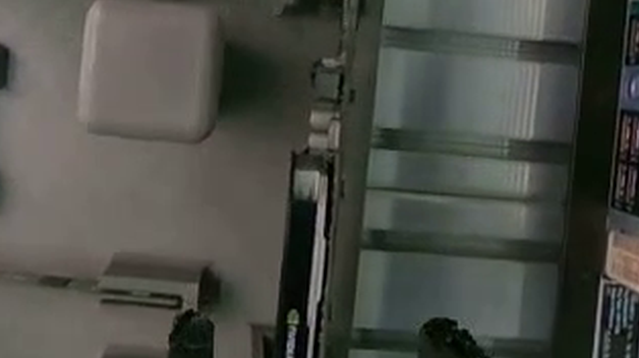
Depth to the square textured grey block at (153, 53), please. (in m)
0.168 m

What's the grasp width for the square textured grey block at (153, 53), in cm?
2.9 cm

